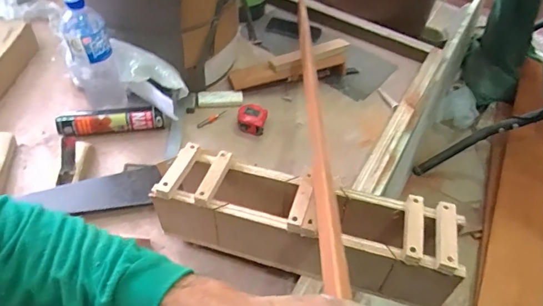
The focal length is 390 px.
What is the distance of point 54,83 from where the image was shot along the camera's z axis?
88.3 cm

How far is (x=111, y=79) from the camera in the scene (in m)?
0.82

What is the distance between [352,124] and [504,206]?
0.61 m

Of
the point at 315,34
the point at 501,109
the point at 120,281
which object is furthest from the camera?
the point at 501,109

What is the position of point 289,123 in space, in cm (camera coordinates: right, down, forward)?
(4.1, -6.6, 87.8)

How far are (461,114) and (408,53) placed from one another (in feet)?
1.41

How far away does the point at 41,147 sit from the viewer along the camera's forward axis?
785 millimetres

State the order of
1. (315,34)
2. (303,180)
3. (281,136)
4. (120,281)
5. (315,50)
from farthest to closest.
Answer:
(315,34)
(315,50)
(281,136)
(303,180)
(120,281)

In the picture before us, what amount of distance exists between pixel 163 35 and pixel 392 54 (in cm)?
62.5

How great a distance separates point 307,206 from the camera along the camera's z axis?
0.54 meters

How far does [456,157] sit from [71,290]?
3.973 feet

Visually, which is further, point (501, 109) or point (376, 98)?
point (501, 109)

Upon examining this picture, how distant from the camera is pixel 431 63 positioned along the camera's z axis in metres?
1.00

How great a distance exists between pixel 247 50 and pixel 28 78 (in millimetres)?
530

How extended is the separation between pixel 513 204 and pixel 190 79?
1.00m

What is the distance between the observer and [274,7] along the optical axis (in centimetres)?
117.9

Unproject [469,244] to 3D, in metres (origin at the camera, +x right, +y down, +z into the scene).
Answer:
(0.562, 0.259, 1.105)

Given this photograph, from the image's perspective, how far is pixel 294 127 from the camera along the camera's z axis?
2.878 ft

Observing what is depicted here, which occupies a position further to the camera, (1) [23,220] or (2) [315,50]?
(2) [315,50]

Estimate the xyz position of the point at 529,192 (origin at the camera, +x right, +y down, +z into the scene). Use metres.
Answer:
(0.777, 0.118, 1.174)

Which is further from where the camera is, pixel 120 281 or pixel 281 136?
pixel 281 136

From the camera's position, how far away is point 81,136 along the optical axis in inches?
31.40

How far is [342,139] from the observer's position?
2.849ft
